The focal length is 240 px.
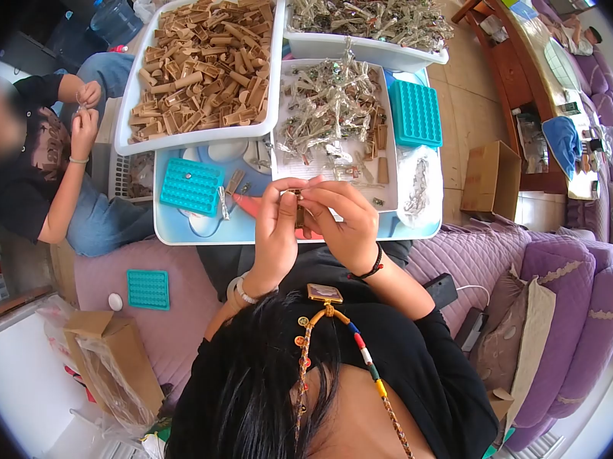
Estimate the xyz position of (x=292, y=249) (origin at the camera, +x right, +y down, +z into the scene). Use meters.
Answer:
(-0.015, 0.021, 0.248)

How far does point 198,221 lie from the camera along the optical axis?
0.413 meters

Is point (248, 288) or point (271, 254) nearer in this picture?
point (271, 254)

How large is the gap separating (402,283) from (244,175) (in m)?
0.315

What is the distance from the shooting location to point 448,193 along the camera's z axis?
100.4 centimetres

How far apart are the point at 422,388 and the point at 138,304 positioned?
2.042ft

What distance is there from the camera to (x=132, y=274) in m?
0.471

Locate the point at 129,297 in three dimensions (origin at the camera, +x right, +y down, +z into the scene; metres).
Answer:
(-0.456, 0.172, 0.460)

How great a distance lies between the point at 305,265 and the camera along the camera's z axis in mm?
387

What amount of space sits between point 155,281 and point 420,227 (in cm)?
60.6

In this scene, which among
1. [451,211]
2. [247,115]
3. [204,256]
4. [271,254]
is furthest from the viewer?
[451,211]

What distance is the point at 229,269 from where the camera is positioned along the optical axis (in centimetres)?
44.4

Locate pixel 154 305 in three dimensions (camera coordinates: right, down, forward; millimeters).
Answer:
(-378, 186, 471)

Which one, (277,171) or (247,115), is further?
(277,171)

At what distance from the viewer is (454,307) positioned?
1.764 ft

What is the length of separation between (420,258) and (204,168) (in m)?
0.539

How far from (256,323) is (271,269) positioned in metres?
0.062

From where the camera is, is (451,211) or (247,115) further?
(451,211)

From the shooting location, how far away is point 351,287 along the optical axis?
36.3 cm

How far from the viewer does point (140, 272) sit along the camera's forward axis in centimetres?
47.6

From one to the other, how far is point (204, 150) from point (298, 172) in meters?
0.190

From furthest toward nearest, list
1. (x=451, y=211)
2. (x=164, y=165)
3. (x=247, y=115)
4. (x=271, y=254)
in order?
(x=451, y=211), (x=164, y=165), (x=247, y=115), (x=271, y=254)

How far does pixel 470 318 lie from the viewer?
525mm
